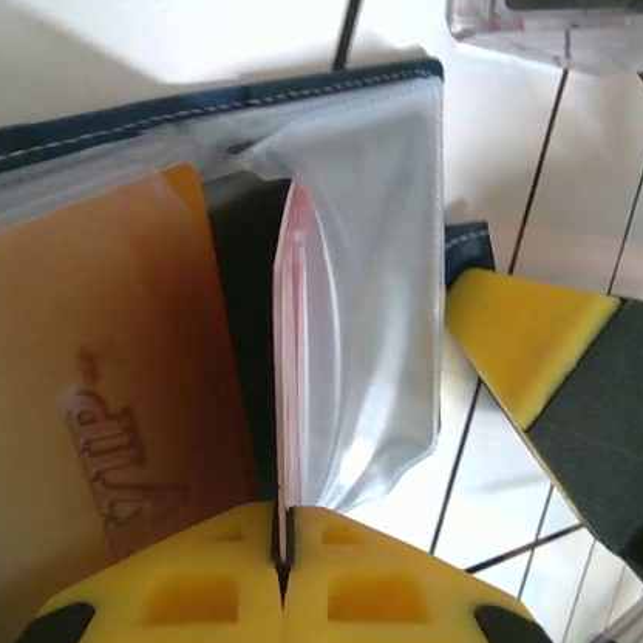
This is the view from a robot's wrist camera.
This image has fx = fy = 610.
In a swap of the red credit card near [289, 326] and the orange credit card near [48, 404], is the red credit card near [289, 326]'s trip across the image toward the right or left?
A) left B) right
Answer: A)
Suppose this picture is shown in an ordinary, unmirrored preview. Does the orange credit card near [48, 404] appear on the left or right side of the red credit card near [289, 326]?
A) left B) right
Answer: A)
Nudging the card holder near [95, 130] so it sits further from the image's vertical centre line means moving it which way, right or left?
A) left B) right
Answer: A)
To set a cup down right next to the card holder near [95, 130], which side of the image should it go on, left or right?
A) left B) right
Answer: A)
